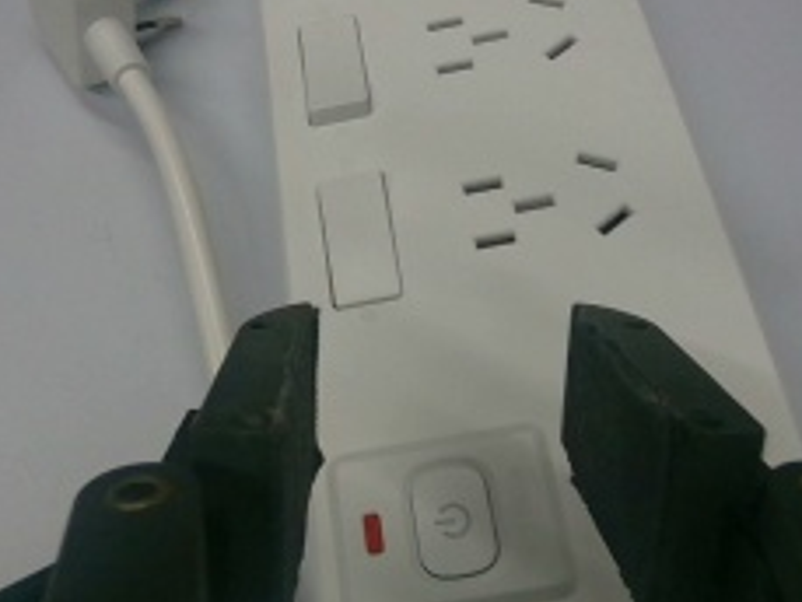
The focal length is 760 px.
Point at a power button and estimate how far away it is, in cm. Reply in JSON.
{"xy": [460, 523], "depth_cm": 12.6}
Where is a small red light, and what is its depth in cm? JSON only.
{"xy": [372, 530], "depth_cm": 12.8}
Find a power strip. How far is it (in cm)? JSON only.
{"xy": [513, 236], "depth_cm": 14.7}
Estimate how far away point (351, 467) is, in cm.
13.3
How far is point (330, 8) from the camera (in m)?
0.179
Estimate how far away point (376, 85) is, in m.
0.167
